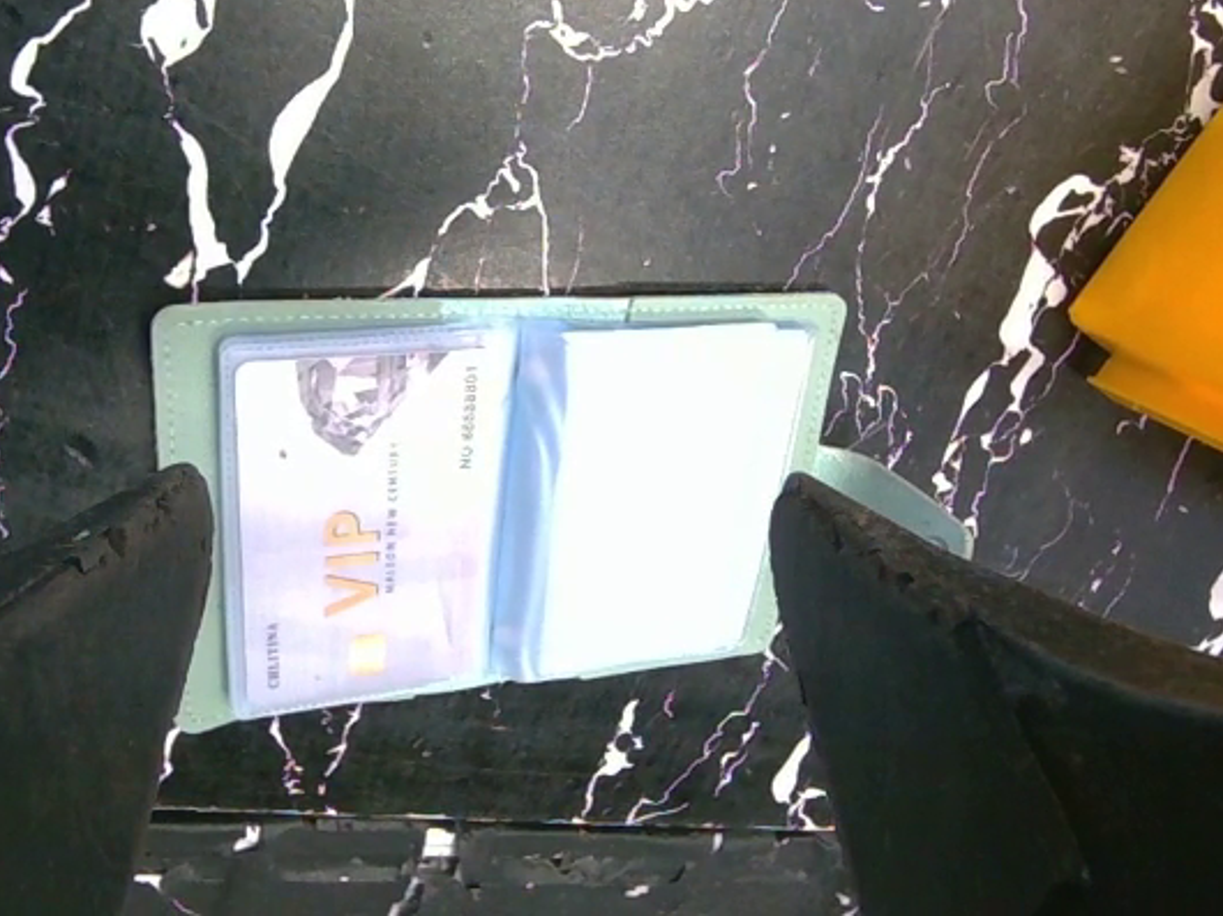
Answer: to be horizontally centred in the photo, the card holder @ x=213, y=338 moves right.
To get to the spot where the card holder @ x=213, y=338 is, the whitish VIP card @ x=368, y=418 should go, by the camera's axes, 3.0 centimetres to the left, 1.7 centimetres up and 1.0 centimetres back.
